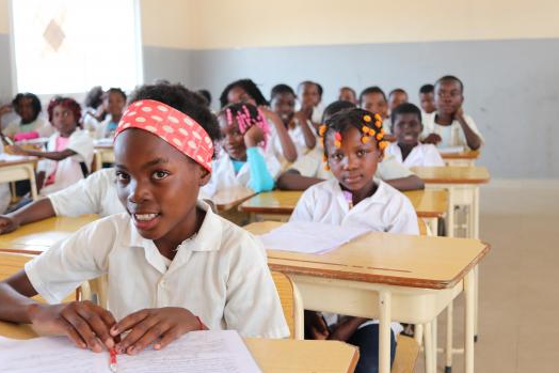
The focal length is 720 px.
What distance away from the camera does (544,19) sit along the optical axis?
25.9 feet

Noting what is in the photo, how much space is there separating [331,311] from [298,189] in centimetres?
153

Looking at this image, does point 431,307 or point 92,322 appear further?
point 431,307

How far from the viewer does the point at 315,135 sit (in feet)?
17.4

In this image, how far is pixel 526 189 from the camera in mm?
7793

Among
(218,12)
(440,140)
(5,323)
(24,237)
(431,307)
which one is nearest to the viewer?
(5,323)

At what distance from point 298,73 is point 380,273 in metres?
7.61

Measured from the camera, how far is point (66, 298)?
1.54m

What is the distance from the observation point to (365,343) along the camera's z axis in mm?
2024

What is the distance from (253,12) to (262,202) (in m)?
6.79

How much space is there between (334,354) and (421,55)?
25.6 feet

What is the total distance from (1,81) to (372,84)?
4.28m

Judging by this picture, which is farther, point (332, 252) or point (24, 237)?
point (24, 237)

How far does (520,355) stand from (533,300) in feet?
2.68

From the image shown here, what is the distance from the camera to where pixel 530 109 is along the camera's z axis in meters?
8.06

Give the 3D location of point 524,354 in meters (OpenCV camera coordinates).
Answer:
(1.03, 0.70, 3.01)

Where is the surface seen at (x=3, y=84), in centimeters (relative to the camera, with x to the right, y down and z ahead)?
(-258, -95, 671)

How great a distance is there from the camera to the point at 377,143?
2.60 metres

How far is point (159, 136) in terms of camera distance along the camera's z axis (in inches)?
51.7

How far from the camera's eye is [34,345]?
1058 mm

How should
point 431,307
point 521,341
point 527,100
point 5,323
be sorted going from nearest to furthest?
point 5,323 → point 431,307 → point 521,341 → point 527,100

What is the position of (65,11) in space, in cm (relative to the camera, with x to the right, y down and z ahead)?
(-226, -185, 758)

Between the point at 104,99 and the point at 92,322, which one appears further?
the point at 104,99
